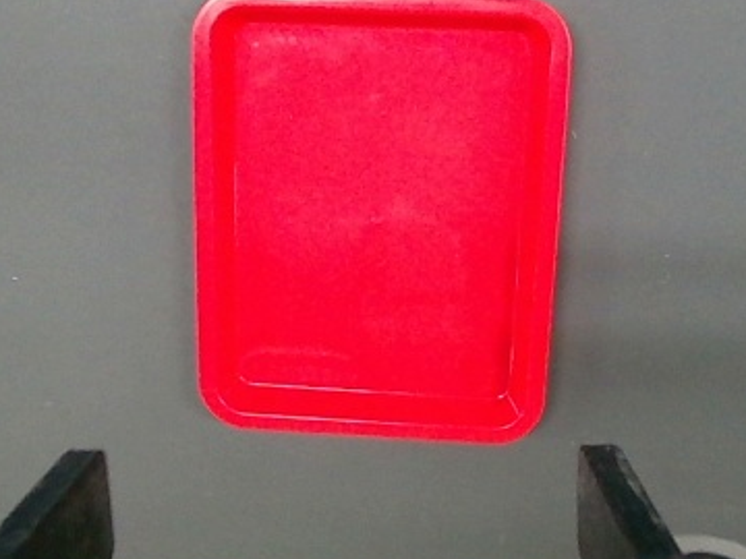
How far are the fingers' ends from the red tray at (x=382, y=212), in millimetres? 449 mm
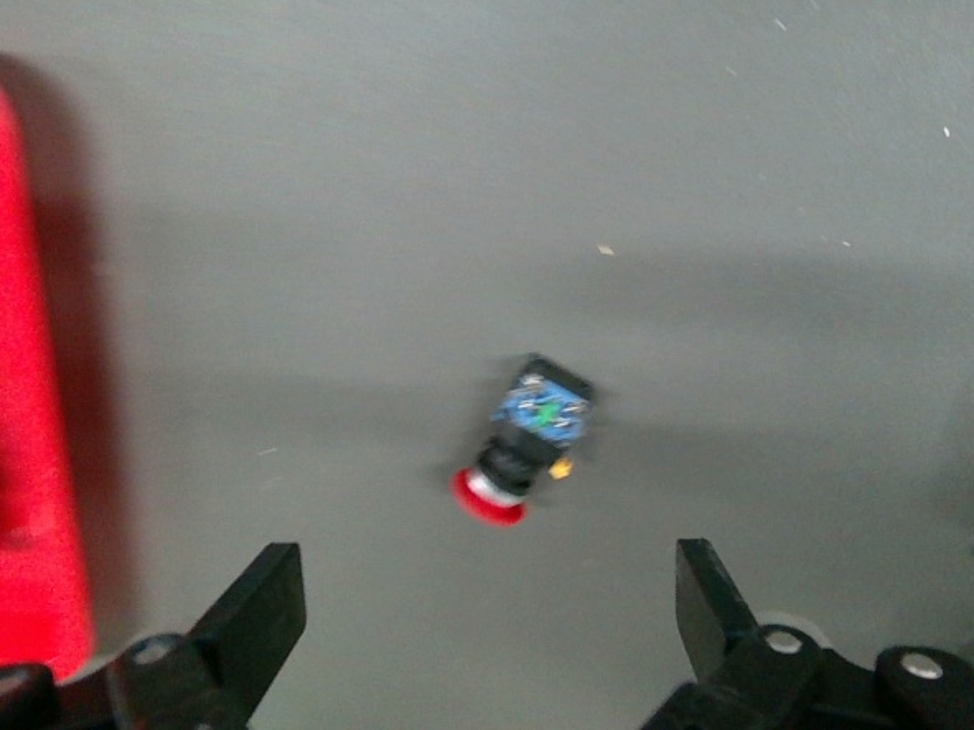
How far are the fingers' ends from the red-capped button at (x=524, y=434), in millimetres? 126 mm
